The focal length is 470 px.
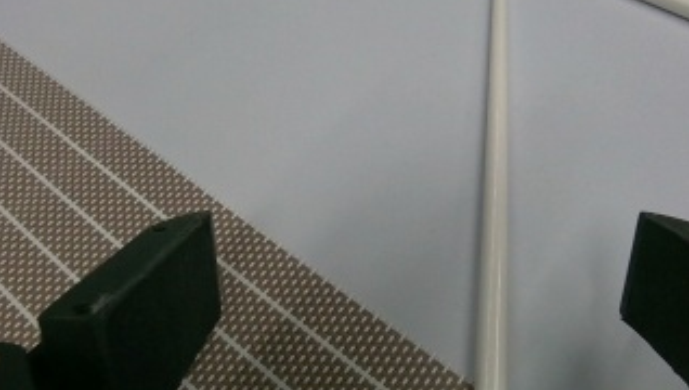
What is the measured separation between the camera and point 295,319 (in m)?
0.114

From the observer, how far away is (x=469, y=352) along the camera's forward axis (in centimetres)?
10.6

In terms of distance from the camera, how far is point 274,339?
11.2 cm

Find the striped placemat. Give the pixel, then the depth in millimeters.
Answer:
(48, 202), 138 millimeters

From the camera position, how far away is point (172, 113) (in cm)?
15.3

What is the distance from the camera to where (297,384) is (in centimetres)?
10.6

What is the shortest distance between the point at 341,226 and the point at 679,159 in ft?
0.323

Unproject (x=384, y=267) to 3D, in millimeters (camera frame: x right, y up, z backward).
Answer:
(10, -18, -119)

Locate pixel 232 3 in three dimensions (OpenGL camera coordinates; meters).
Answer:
(-0.041, 0.071, -0.179)

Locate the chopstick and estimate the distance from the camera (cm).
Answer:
[490,211], 12.5 cm

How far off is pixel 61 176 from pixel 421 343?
11.3 cm

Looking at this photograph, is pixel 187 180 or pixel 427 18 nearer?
pixel 187 180

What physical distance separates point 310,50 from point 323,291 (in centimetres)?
8.6

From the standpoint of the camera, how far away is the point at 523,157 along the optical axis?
0.436 feet

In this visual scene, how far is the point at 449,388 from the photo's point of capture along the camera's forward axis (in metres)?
0.102

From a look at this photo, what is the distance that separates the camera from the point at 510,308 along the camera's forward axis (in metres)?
0.111

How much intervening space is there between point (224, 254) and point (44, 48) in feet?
0.368

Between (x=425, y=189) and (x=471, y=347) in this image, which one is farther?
(x=425, y=189)
